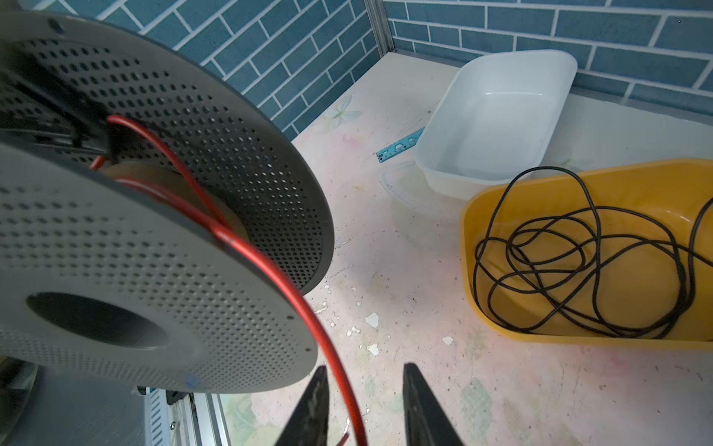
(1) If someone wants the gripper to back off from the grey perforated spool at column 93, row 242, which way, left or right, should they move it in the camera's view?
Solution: right
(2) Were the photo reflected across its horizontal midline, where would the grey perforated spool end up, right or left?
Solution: left
